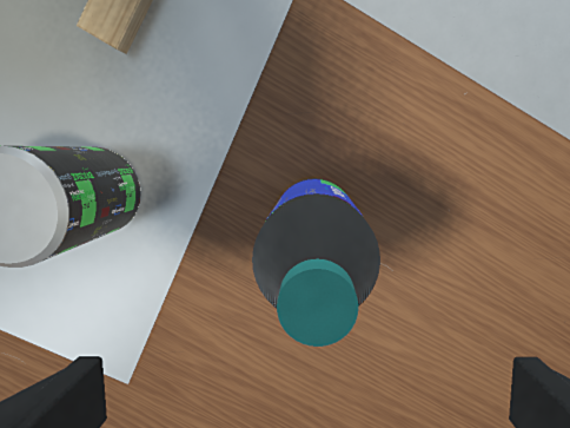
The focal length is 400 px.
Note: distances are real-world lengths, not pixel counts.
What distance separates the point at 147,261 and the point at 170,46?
0.18 metres

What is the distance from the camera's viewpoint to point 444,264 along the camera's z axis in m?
0.34

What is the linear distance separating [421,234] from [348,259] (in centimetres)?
19.2

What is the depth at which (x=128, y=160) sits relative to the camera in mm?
347

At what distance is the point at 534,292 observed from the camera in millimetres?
342

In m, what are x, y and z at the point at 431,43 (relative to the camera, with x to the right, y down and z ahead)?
(0.376, -0.438, 0.999)

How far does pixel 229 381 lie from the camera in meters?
0.38

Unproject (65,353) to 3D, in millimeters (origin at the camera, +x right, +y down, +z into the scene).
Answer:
(-202, 128, 380)

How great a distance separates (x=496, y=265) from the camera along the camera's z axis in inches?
13.41

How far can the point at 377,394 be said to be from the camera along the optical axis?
0.37 m

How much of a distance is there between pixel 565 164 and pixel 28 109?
454mm

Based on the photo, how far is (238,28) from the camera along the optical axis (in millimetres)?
323

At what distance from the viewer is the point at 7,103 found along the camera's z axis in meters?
0.35

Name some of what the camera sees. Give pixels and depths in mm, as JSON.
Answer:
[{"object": "can", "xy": [39, 201], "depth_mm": 242}, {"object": "block", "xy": [118, 4], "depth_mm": 309}, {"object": "bottle", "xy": [316, 284], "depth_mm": 144}]
